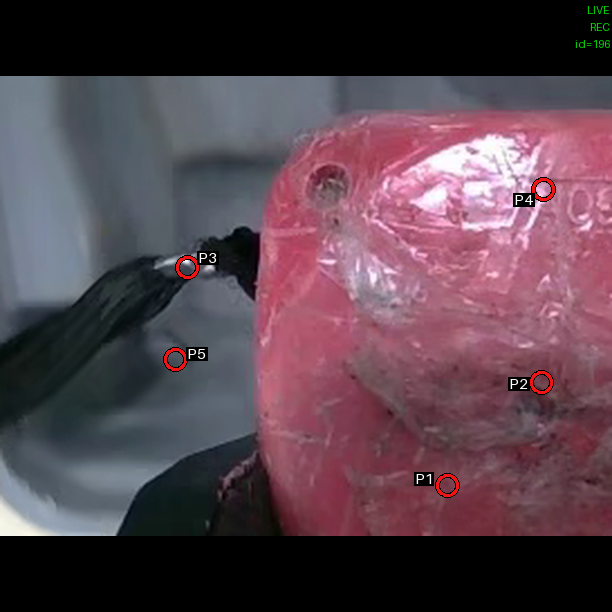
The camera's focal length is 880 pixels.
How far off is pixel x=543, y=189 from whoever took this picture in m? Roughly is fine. 0.08
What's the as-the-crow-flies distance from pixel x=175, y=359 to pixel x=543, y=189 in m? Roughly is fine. 0.07
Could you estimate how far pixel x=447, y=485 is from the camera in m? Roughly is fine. 0.08
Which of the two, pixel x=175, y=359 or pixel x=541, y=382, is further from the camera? pixel x=175, y=359
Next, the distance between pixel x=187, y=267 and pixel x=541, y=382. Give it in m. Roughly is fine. 0.05
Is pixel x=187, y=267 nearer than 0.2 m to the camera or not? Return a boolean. true
